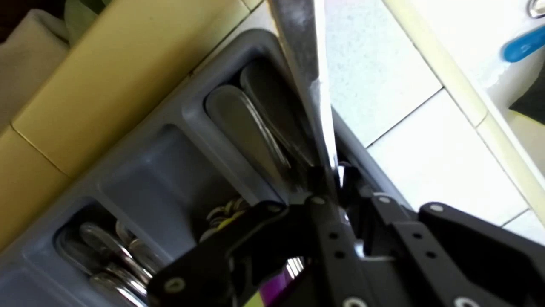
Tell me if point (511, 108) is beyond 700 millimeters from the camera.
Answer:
no
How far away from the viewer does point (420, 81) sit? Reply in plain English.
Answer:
About 189 millimeters from the camera.
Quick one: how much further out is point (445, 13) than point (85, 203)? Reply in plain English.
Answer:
158 millimeters farther.
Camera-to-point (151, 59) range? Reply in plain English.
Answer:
Somewhere near 183 millimeters.
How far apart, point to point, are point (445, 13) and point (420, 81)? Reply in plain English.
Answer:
202 millimeters or so.
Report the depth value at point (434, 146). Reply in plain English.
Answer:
About 202 millimeters.
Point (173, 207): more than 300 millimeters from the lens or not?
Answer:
no
